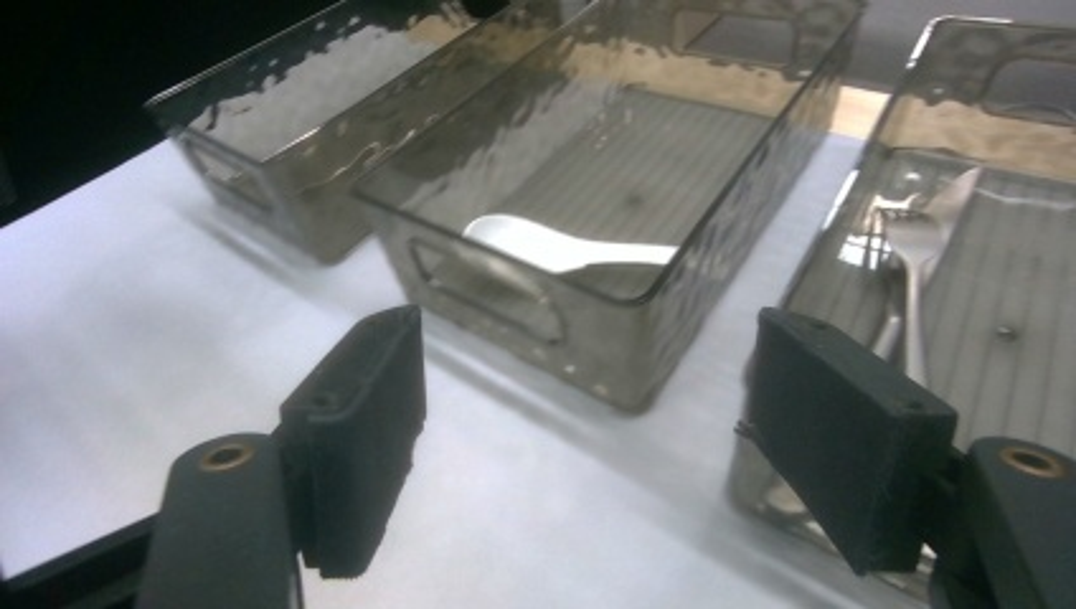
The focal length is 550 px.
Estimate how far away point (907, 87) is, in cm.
27.6
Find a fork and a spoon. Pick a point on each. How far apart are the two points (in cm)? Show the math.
Fork: pixel (912, 300), depth ≈ 25.4 cm
Spoon: pixel (559, 247), depth ≈ 29.4 cm
Difference across the image ≈ 16.4 cm
Depth difference = 29.4 − 25.4 = 4.0 cm
Straight-line distance = √(difference across the image² + depth difference²) = √(16.4² + 4.0²) = 16.9 cm
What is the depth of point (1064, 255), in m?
0.263
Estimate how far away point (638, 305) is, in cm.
18.6
